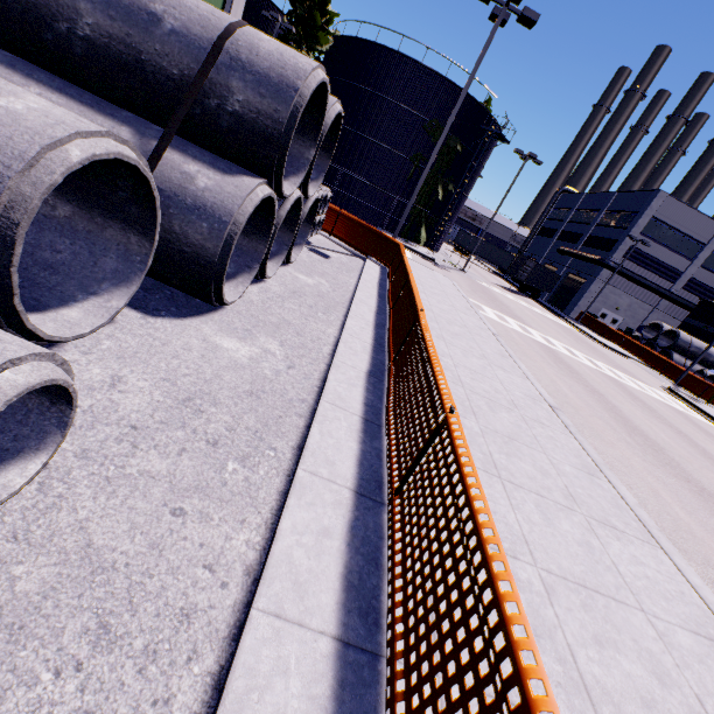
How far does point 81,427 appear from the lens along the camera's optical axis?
9.58 feet

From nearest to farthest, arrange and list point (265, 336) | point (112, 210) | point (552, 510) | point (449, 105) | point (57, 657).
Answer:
point (57, 657)
point (112, 210)
point (552, 510)
point (265, 336)
point (449, 105)

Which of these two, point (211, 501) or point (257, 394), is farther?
point (257, 394)

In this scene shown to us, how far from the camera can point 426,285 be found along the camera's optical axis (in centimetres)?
1603

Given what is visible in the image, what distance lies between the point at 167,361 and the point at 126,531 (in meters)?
2.09

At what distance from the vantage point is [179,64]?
4.94 meters

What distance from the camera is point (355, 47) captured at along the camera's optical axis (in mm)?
30091

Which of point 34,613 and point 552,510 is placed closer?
point 34,613

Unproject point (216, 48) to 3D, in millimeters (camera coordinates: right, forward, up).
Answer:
(-1862, 4926, 4088)

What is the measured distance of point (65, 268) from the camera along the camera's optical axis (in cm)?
424

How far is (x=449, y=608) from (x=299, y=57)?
660 cm

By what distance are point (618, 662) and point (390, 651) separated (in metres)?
2.21

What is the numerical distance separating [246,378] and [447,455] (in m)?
2.69

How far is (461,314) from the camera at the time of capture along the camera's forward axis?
1366 cm

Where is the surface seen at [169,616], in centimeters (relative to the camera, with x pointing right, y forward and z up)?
(-107, 213, -148)

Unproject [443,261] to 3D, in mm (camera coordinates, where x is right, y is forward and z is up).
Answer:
(7769, 33373, 8503)

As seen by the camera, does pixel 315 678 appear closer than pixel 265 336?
Yes

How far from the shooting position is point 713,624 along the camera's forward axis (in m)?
4.08

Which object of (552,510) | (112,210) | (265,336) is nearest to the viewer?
(112,210)

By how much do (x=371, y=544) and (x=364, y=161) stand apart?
111 ft

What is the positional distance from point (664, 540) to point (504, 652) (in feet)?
17.7

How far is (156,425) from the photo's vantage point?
3.27m

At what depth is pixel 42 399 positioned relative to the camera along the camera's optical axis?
2487mm
